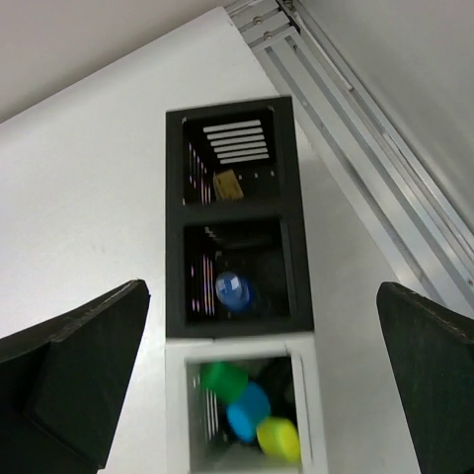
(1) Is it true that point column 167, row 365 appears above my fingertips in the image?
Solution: No.
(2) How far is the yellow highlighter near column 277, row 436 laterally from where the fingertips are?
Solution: 12 millimeters to the right.
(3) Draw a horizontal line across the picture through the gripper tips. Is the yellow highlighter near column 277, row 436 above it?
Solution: No.
